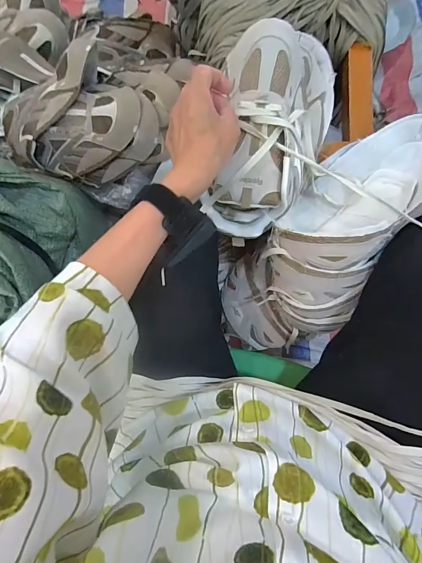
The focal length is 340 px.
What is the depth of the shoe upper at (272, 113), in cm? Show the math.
Edge pixels: (278, 18), (242, 241)
Real size ≈ 27.5 cm
Apparent size = √((278 - 242)² + (241 - 18)²) = 226 px
Depth = focal length × real size / apparent size = 340 × 27.5 / 226 = 41.4 cm
